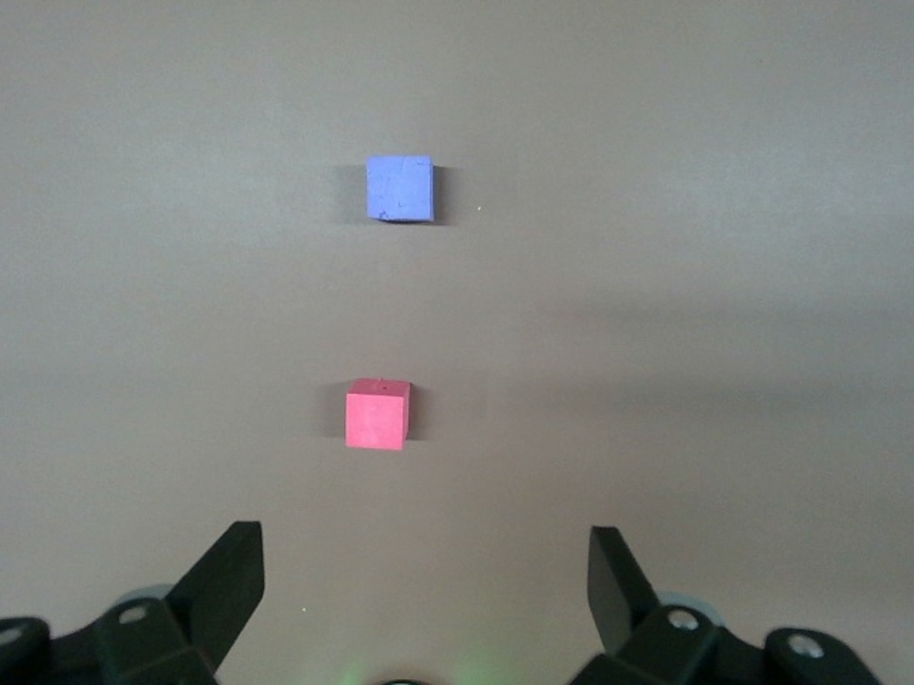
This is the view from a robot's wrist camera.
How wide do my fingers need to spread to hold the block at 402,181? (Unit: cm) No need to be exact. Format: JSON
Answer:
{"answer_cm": 6}
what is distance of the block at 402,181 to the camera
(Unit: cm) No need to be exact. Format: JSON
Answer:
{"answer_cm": 53}
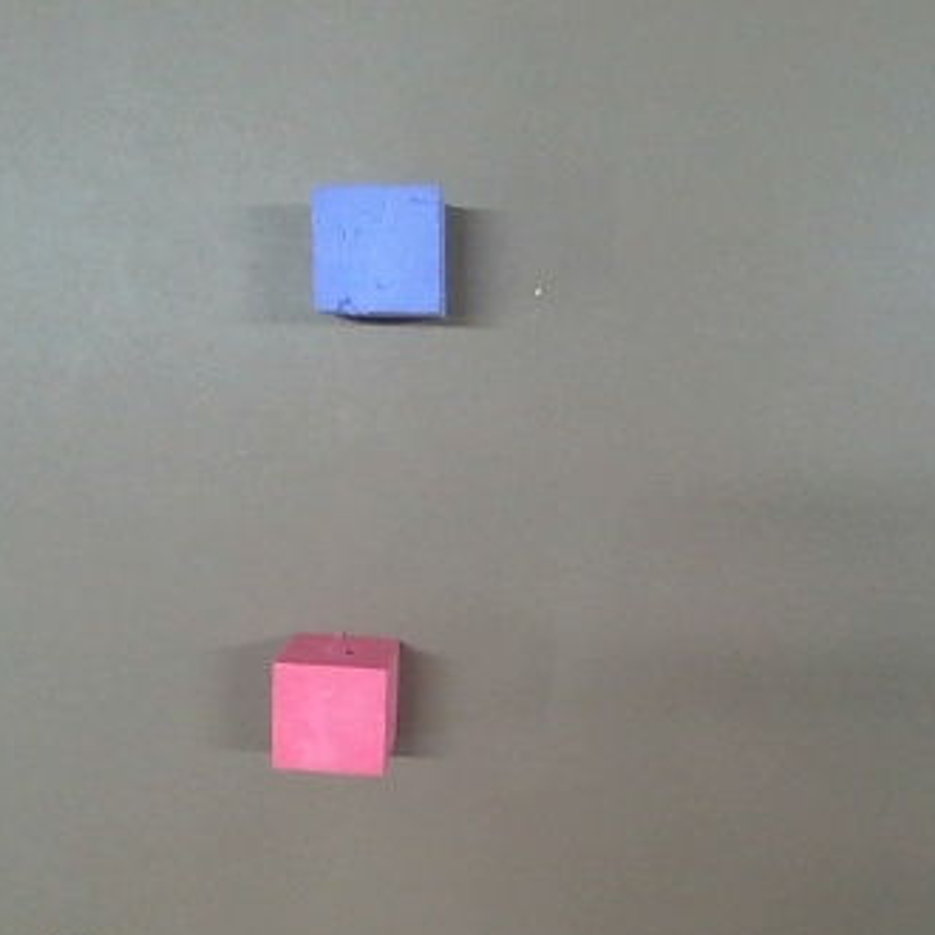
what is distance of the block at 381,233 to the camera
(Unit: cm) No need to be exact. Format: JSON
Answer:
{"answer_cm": 52}
